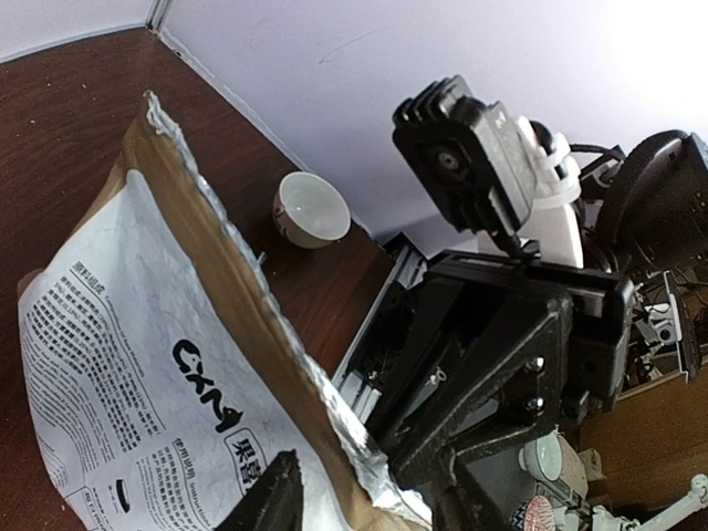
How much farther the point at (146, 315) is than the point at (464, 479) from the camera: 6.2 centimetres.
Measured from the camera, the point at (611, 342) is 11.8 centimetres away.
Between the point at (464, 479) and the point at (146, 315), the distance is 13.3 centimetres.
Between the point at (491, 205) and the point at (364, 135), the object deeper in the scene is the point at (364, 135).
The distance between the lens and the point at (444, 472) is 8.5 centimetres.
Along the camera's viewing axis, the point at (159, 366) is 13.8 centimetres out.
